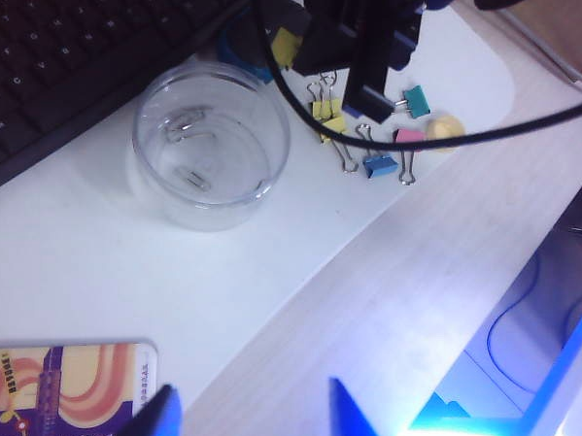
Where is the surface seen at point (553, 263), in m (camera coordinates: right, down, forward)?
(0.818, 0.142, 1.372)

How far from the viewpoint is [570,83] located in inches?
22.07

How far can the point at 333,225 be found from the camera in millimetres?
355

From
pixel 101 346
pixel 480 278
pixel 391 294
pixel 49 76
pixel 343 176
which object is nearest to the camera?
pixel 101 346

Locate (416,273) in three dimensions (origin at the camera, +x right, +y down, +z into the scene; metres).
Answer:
(0.121, 0.054, 0.426)

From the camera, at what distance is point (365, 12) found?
196mm

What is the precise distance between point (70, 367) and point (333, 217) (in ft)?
0.69

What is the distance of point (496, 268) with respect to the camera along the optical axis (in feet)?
1.48

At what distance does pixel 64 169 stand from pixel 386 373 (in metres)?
0.31

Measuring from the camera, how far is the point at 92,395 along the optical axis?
10.77 inches

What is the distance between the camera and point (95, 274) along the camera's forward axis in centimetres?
29.8

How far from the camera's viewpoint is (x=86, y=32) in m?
0.32

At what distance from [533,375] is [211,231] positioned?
4.117 ft

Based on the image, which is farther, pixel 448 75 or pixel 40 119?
pixel 448 75

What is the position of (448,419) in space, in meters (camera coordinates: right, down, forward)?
(0.261, 0.335, 0.732)

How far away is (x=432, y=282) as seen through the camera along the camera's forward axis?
0.43 metres

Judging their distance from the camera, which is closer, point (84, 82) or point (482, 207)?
point (84, 82)

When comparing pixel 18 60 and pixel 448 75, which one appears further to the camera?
pixel 448 75

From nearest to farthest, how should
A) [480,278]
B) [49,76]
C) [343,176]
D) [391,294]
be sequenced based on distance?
1. [49,76]
2. [343,176]
3. [391,294]
4. [480,278]

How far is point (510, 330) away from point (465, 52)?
1.06 metres

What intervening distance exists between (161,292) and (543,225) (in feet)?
1.34

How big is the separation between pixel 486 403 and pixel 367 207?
1.06 meters

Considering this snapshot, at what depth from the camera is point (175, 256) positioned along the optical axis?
0.32m
